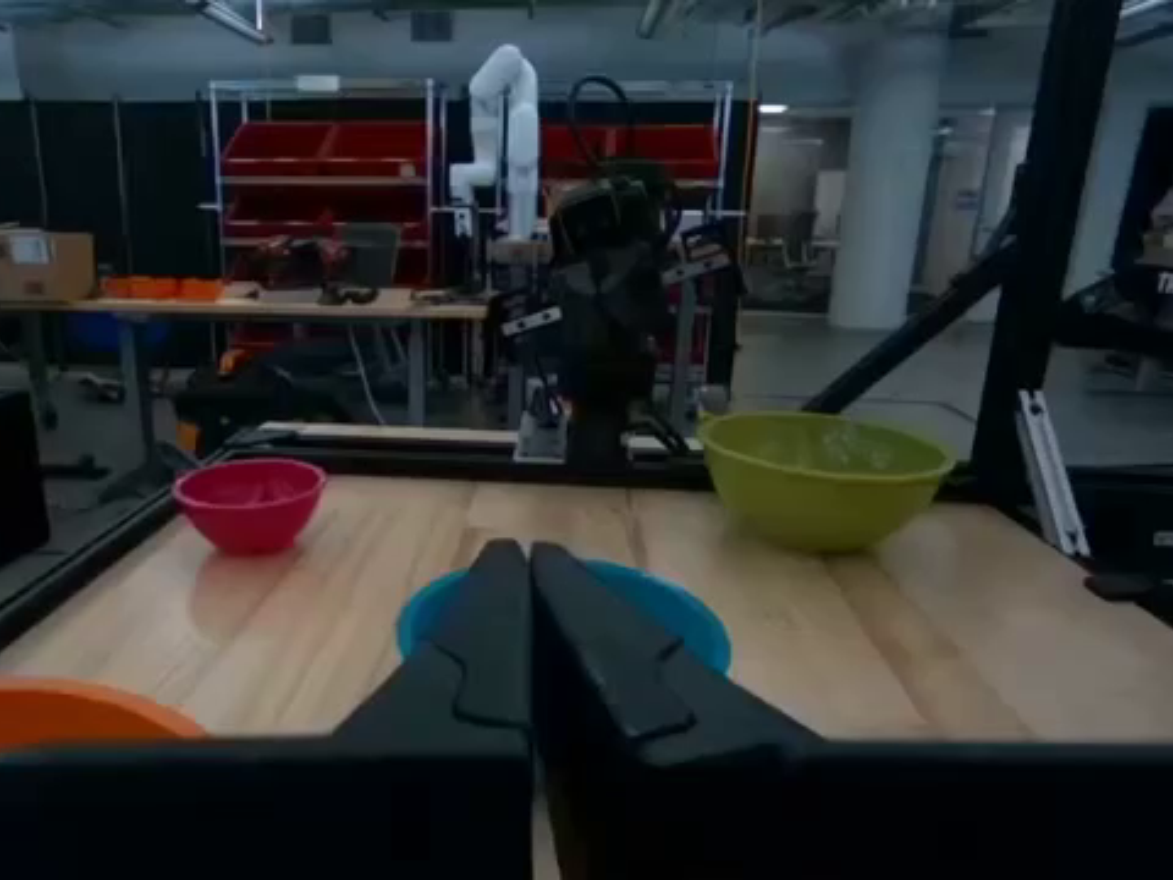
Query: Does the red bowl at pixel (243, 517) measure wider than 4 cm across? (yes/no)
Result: Yes.
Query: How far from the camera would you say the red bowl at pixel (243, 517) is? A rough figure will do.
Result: Its depth is about 22 in.
